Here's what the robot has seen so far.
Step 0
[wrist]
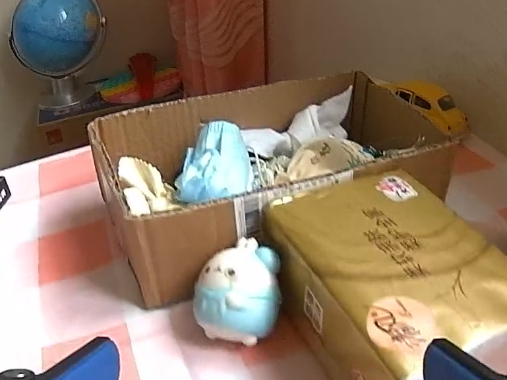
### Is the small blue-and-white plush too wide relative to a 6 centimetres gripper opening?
no

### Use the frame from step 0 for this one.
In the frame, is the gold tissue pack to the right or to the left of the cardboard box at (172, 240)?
right

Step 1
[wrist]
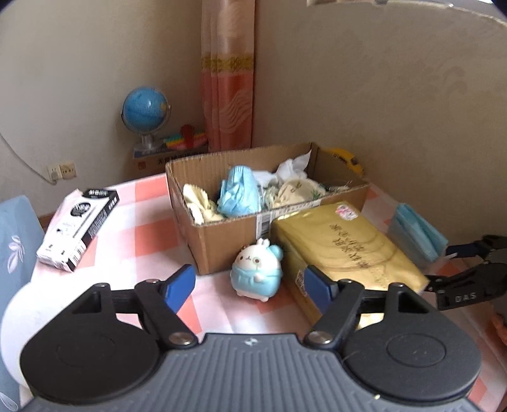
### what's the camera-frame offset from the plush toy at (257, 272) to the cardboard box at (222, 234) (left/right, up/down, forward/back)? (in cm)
3.0 centimetres left, then 3.0 centimetres up, then 1.8 centimetres forward

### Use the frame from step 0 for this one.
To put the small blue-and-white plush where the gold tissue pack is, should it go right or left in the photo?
right

